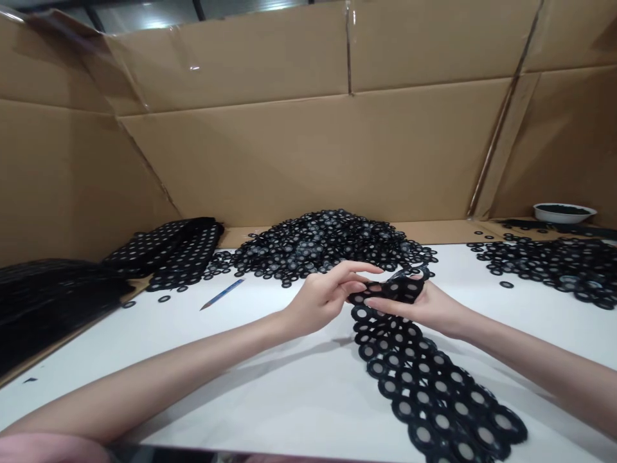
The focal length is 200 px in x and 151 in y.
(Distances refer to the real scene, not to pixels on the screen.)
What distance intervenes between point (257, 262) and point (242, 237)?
20.1 cm

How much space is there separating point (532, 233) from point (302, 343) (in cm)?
63.3

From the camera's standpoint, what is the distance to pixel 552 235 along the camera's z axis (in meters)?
0.437

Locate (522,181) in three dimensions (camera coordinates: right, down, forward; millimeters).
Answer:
(587, -182, 501)

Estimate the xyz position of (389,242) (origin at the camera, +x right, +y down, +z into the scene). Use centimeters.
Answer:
(19.3, 3.4, 46.6)

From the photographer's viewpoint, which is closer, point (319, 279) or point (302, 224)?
point (319, 279)

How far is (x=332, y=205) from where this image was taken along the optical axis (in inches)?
25.84

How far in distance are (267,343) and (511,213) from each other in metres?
0.771

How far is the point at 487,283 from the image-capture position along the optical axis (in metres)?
0.331

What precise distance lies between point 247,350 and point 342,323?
0.454 ft

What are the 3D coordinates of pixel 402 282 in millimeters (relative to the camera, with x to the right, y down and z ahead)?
(107, 77, 221)

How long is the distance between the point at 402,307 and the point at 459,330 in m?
0.055

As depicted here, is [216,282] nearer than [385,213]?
Yes

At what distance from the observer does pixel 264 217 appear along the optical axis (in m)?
0.714

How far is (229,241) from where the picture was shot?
635 mm

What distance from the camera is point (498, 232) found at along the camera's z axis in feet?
1.597

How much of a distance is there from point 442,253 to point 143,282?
0.654 metres

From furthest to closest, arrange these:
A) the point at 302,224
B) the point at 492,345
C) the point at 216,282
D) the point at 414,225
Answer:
the point at 414,225
the point at 302,224
the point at 216,282
the point at 492,345

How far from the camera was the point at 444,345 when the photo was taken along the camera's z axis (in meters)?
0.235

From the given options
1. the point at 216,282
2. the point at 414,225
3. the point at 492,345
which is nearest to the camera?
the point at 492,345

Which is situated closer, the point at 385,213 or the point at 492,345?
the point at 492,345

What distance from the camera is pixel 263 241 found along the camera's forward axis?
537mm

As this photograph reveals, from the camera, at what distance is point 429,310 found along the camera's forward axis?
19.4 centimetres
